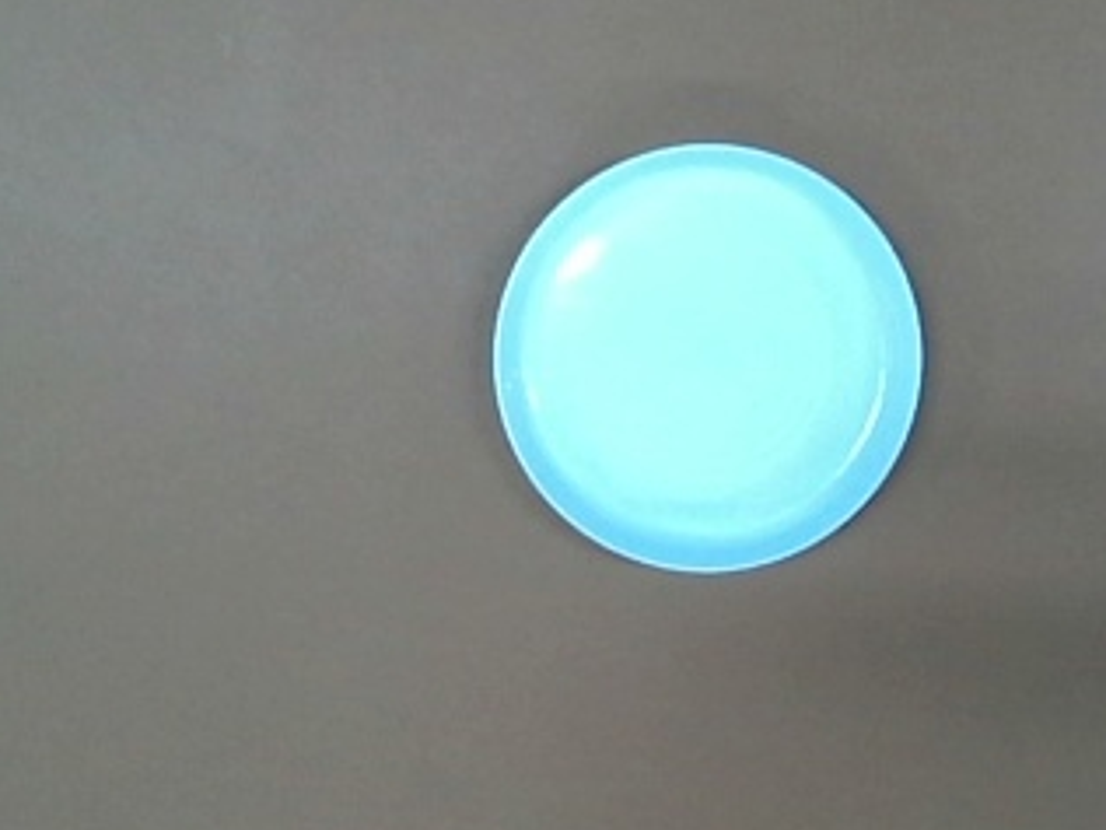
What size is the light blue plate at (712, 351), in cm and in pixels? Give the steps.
Physical size ~ 18.5 cm
Edges: (708, 145), (708, 569)
Size in the image = 569 - 145 = 424 px
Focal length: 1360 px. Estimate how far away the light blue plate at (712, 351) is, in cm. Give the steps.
Distance from the camera = focal length * physical size / size in the image = 1360 * 18.5 / 424 = 59.3 cm
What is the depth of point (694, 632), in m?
0.620
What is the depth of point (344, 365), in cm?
60.8
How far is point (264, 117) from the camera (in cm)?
59.7
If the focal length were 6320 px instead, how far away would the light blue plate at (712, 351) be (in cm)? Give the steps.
Distance from the camera = focal length * physical size / size in the image = 6320 * 18.5 / 424 = 275.8 cm
